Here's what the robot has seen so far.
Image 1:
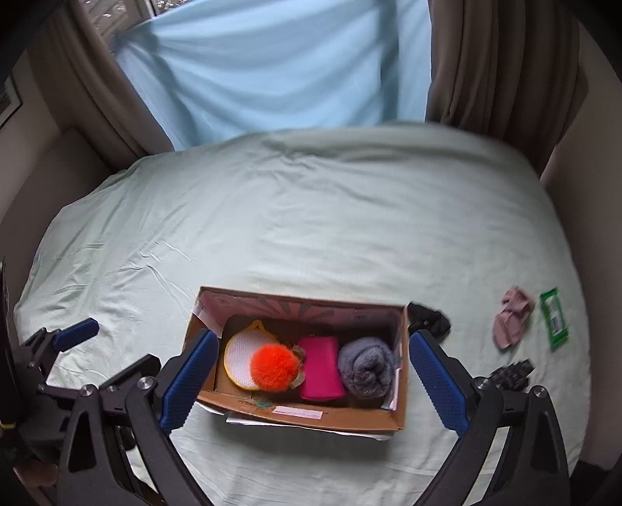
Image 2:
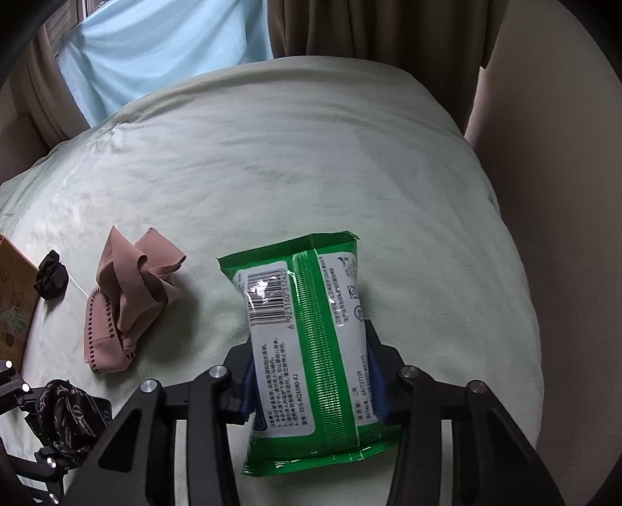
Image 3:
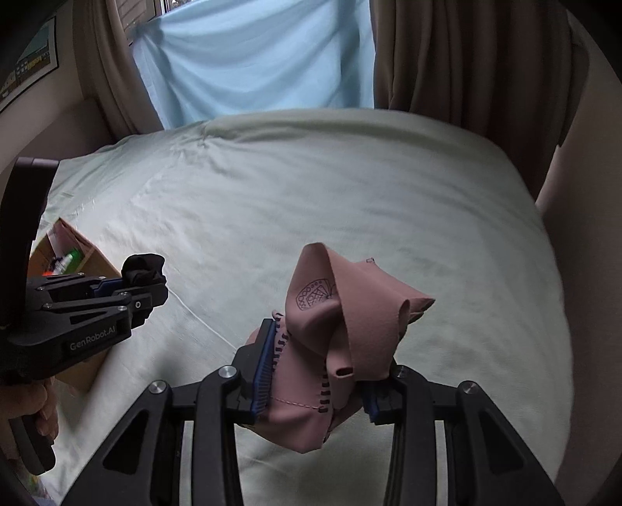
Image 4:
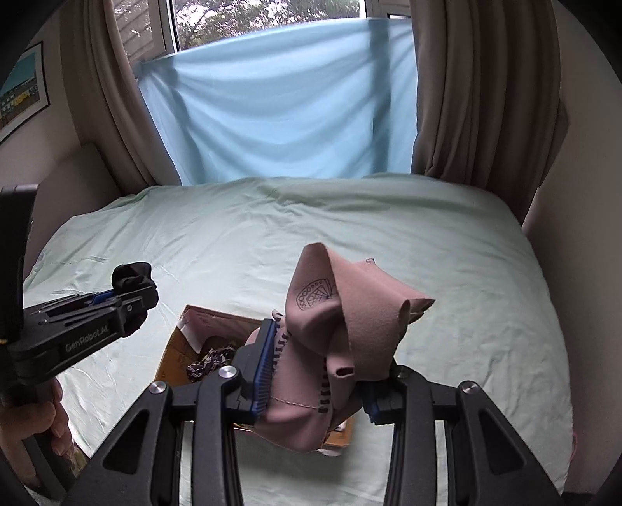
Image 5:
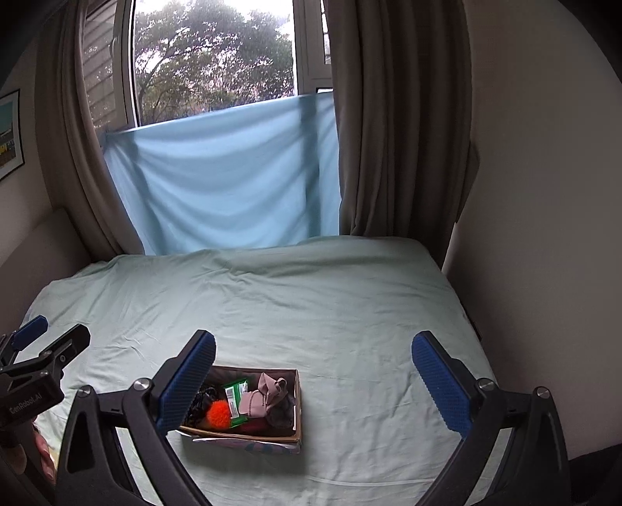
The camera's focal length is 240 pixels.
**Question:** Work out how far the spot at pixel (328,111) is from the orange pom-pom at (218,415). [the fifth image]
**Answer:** Roughly 1.12 m

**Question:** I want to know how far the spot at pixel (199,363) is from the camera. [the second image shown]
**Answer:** Roughly 0.12 m

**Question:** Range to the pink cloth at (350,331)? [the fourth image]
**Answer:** Roughly 0.08 m

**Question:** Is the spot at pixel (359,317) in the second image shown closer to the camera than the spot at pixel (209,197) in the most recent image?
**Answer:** Yes

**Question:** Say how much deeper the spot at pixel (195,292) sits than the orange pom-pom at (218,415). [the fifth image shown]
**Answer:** Roughly 0.40 m

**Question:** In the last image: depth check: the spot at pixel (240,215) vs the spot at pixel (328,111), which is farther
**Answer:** The spot at pixel (240,215)

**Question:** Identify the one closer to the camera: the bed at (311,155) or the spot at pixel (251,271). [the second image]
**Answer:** The spot at pixel (251,271)

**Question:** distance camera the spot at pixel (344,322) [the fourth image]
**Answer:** Roughly 0.09 m

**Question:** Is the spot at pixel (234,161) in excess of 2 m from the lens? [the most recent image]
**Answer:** No

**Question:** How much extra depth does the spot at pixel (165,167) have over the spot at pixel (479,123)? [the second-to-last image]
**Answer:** Roughly 0.44 m

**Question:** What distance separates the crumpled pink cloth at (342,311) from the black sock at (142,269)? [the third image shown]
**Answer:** Roughly 0.16 m

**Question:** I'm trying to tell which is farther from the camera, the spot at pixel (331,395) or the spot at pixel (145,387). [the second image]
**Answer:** The spot at pixel (331,395)

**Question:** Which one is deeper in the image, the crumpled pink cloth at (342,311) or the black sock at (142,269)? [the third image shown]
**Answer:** The black sock

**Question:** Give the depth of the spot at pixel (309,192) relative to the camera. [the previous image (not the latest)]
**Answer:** Roughly 0.71 m

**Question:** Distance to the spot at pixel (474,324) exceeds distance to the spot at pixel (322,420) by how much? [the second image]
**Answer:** Roughly 0.04 m

